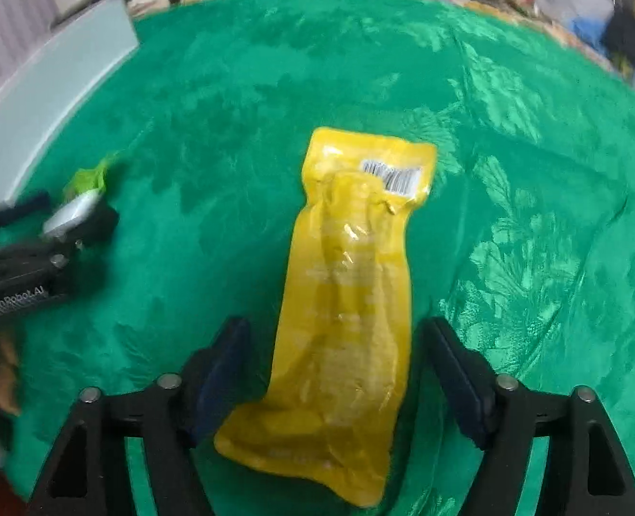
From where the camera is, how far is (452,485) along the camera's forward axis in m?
0.084

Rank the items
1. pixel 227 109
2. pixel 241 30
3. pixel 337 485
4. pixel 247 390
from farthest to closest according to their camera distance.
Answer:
pixel 241 30 > pixel 227 109 > pixel 247 390 > pixel 337 485

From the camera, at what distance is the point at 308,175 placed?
0.138m

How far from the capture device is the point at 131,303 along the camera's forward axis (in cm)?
12.8

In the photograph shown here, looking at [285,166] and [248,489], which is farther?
[285,166]

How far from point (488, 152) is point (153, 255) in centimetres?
20.2

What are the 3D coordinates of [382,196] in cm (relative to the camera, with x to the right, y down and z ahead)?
(2.8, -2.6, 12.4)

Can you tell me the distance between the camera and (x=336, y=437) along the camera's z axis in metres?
0.087

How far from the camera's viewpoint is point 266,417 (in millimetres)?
94

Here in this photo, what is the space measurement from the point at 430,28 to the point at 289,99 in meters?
0.211

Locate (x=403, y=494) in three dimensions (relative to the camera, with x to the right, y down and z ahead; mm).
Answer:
(32, 94, 86)

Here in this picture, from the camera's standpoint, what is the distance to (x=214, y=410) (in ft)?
0.254

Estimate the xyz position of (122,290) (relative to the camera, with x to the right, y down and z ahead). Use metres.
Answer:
(-0.103, 0.018, 0.132)

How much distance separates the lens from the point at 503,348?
106mm

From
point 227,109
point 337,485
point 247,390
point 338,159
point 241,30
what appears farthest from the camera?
point 241,30

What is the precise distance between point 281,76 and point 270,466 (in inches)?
9.55

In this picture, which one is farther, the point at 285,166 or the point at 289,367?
the point at 285,166

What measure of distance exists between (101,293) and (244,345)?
0.311ft

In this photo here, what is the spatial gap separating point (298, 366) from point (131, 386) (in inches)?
3.35

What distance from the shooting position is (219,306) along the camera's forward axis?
125 mm

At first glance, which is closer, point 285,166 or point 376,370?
point 376,370

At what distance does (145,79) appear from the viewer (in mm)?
232

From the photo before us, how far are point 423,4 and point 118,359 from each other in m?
0.508
